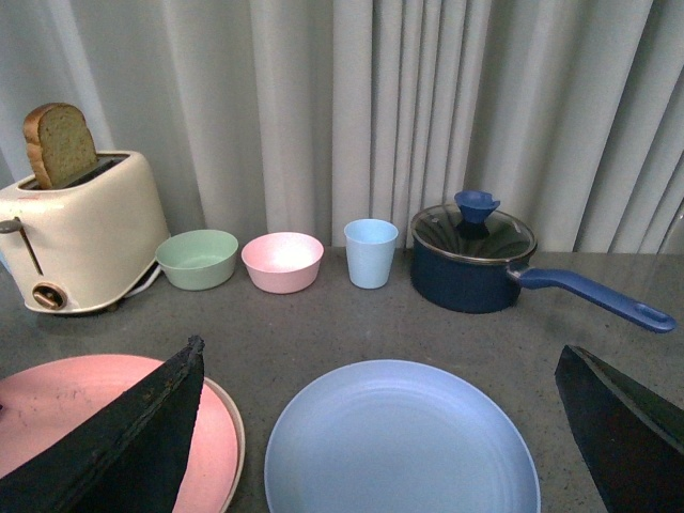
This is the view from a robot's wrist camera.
How far do you have to raise or lower the gripper, in its own frame, to point straight at the light blue plate @ <383, 435>? (Unit: inches)
down 10.6
Determine, in the wrist camera frame, whether the TCP must shift up or down to point straight at the pink plate @ <50, 398>.
down
Is the pink plate @ <50, 398> still farther away than 20 inches along the line the tool tip is pointing?
No.
quick check: the light blue plate @ <383, 435> left or right of the tool tip
right
